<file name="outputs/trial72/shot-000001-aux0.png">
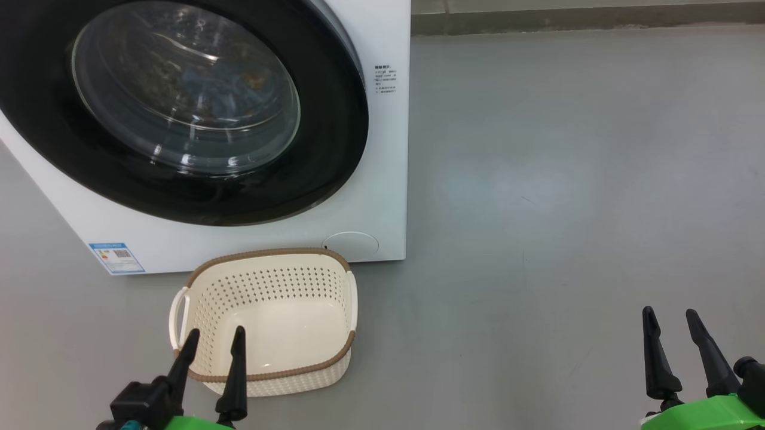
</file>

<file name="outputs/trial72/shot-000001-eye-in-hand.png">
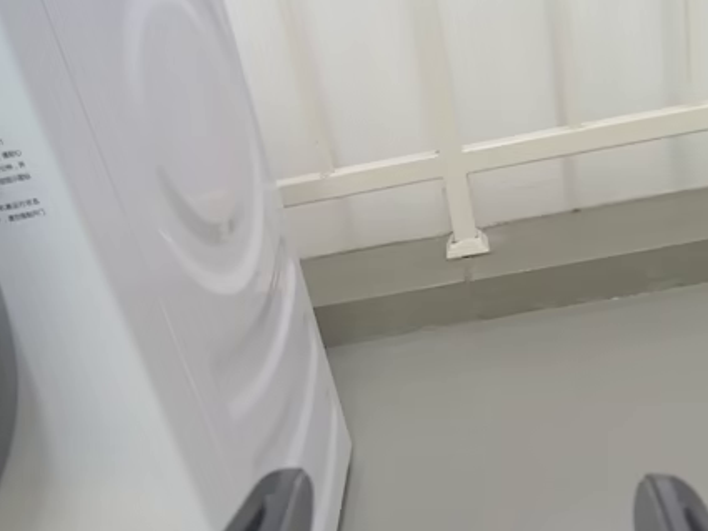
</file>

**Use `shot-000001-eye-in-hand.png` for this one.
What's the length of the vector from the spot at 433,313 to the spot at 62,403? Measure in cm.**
about 81.3 centimetres

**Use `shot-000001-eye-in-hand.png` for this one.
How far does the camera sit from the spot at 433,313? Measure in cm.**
about 126.1 centimetres

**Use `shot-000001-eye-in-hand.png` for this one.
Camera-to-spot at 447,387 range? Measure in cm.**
about 109.5 centimetres

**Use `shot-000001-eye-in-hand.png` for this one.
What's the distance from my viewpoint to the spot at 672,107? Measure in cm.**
about 120.3 centimetres

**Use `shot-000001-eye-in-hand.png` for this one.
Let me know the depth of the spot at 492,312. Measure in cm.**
about 126.6 centimetres

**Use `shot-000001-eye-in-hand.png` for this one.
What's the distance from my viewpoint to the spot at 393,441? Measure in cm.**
about 99.9 centimetres

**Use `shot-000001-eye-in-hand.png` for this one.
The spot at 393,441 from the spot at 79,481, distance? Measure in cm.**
about 52.9 centimetres

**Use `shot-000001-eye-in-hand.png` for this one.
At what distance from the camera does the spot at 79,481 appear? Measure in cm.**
about 52.6 centimetres

